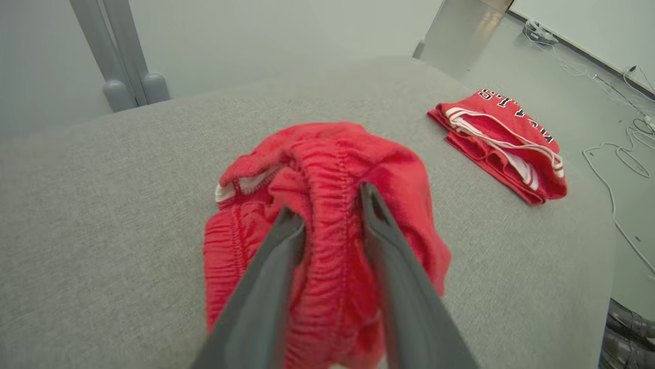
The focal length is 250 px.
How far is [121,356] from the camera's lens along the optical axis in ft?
0.421

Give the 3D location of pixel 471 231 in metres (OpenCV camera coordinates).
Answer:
(0.143, 0.056, 0.244)

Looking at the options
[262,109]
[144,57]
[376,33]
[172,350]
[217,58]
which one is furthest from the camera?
[376,33]

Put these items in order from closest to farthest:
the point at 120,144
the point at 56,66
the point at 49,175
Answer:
the point at 49,175 < the point at 120,144 < the point at 56,66

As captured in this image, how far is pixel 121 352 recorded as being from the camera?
12.9cm

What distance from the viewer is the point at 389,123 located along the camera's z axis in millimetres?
329

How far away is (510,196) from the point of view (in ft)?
0.969

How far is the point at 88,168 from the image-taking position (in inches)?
7.73

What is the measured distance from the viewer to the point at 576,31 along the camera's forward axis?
99.81 inches

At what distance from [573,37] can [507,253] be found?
3764mm

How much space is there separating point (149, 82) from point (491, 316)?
0.647 m

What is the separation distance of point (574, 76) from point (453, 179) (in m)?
3.033

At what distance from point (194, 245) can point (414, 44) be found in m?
1.090

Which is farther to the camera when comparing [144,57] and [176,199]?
[144,57]

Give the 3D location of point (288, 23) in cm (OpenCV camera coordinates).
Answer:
(-9.2, -36.7, 59.4)

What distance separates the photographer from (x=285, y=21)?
586 millimetres

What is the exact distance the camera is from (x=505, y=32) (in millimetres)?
2621

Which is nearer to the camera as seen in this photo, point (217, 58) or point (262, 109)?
point (262, 109)

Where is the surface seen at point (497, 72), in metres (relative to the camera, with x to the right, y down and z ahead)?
(1.286, -0.780, 1.851)

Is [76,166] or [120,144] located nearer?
[76,166]

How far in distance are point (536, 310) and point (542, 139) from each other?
0.814 ft

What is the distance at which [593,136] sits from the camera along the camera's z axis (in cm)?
149.6

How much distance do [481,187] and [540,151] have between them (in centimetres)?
9.3
